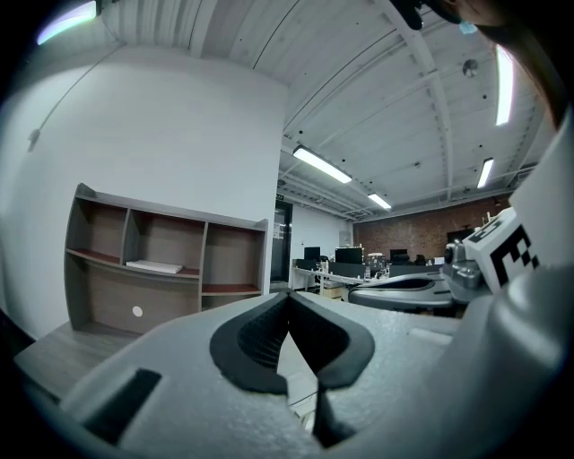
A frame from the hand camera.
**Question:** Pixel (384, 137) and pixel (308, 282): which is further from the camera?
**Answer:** Pixel (308, 282).

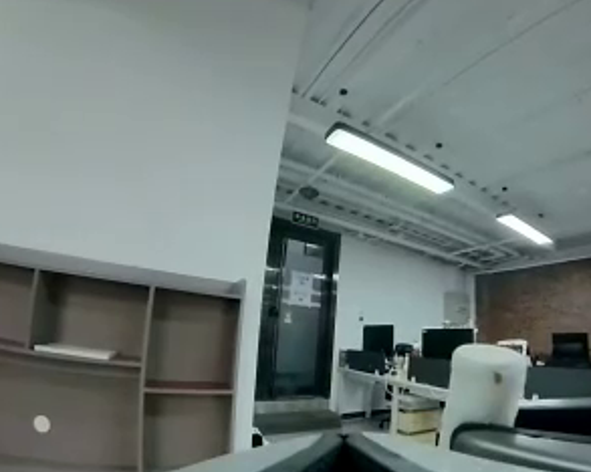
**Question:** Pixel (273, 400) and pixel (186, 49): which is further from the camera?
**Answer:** Pixel (273, 400).

